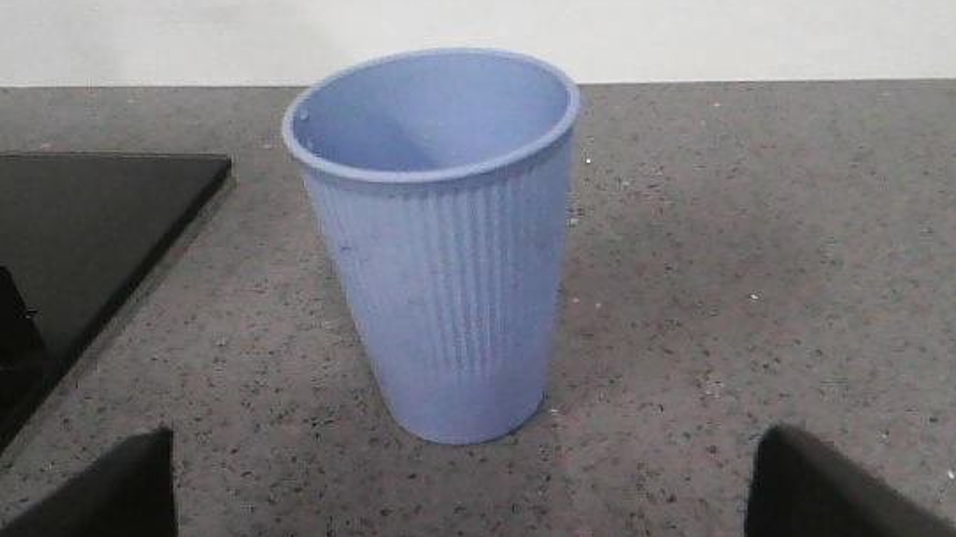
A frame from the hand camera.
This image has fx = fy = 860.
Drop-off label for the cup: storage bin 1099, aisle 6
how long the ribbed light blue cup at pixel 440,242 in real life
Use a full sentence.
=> From one end to the other, the ribbed light blue cup at pixel 440,242 is roughly 11.8 cm.
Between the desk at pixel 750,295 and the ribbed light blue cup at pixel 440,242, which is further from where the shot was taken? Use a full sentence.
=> Comparing how far the ribbed light blue cup at pixel 440,242 and the desk at pixel 750,295 are from the camera, the farther is the desk.
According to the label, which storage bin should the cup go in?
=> The cup should go in storage bin 1099.
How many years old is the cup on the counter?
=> I can't tell the cup's age from a photo.
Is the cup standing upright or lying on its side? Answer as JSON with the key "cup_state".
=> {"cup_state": "upright"}
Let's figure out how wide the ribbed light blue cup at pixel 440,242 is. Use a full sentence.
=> The width across the ribbed light blue cup at pixel 440,242 works out to 6.7 cm.
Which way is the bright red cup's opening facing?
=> The cup is light blue, not red, and its opening faces up.
